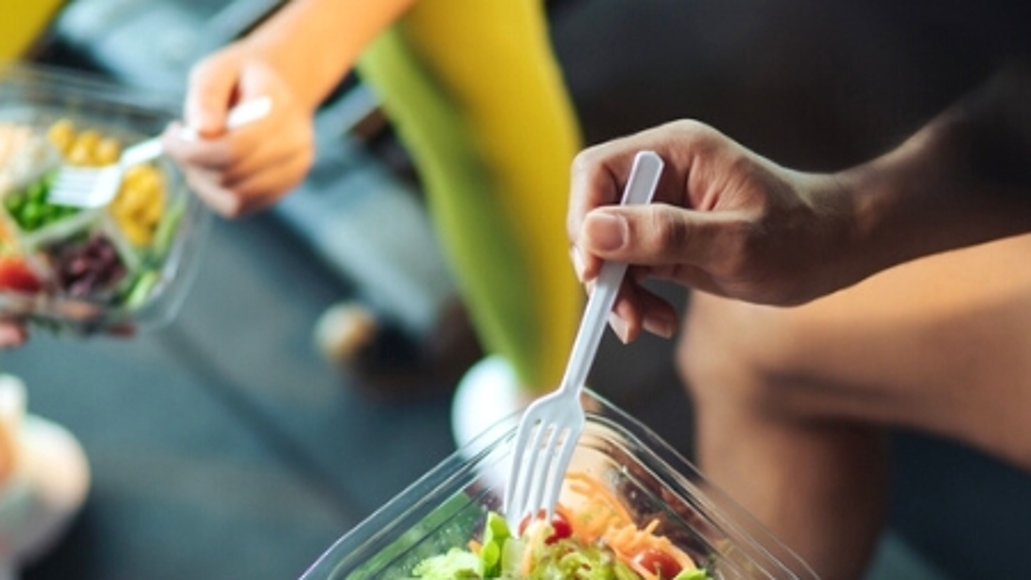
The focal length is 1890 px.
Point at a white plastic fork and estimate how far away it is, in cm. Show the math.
Pixel: (562, 402)
Edge pixels: (516, 526), (654, 154)
Span in pixels = sqrt((654 - 516)^2 + (526 - 154)^2) = 397 px
Actual span: about 15.8 cm
Distance from the camera = focal length * actual span / span in pixels = 1890 * 15.8 / 397 = 75.2 cm
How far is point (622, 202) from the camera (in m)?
0.731
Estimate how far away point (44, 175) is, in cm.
93.1
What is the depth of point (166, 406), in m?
1.337
